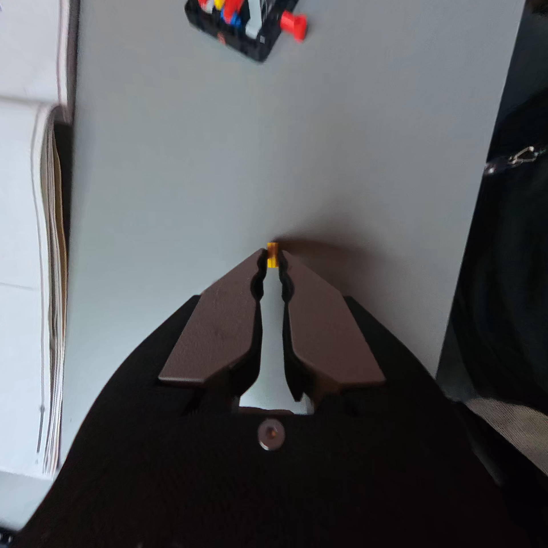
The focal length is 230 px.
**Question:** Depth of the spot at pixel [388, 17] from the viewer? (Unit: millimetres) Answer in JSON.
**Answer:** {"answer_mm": 146}

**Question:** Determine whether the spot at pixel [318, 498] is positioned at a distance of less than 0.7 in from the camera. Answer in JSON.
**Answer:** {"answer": false}

